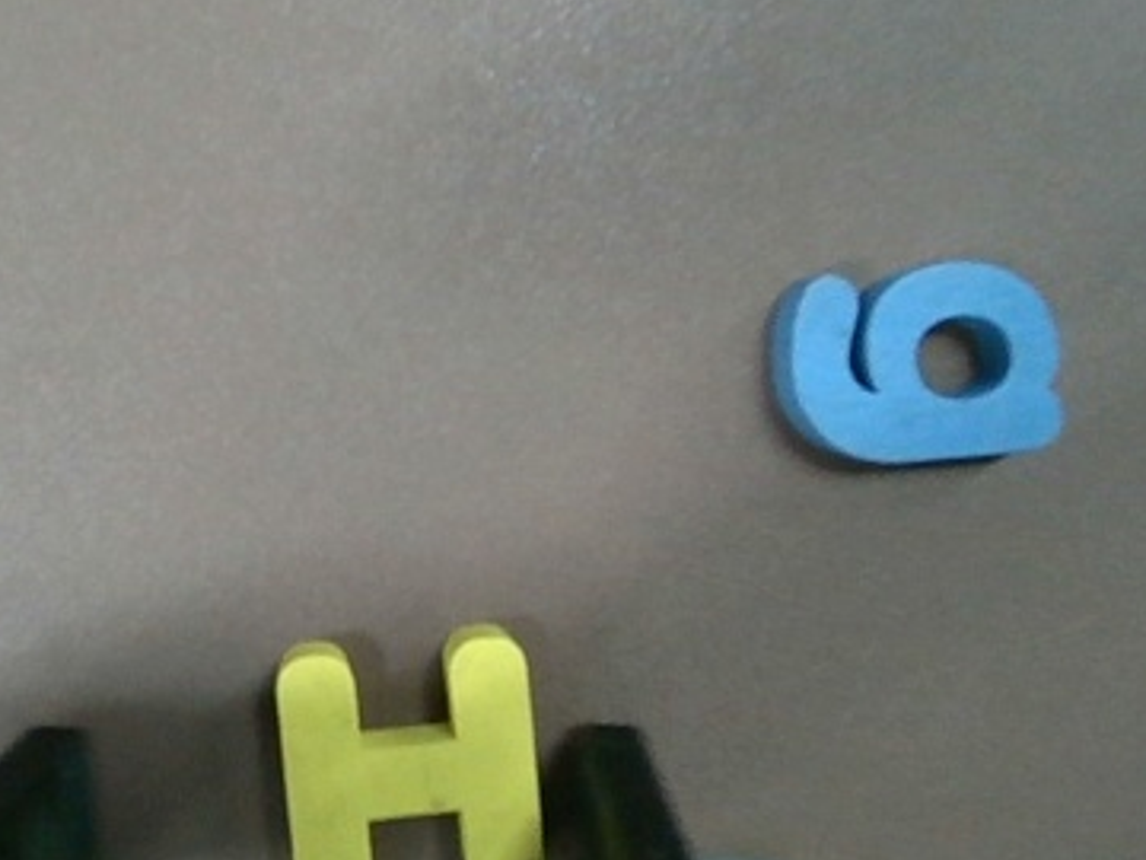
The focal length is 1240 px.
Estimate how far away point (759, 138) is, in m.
0.151
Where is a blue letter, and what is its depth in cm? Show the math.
Position in the image: (918, 367)
Endpoints: (772, 379), (1060, 352)
Size in pixels = sqrt((1060 - 772)^2 + (379 - 352)^2) = 289 px
True size ≈ 3.4 cm
Distance from the camera = focal length * true size / size in pixels = 1240 * 3.4 / 289 = 14.6 cm
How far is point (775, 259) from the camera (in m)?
0.151
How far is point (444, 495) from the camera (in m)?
0.149
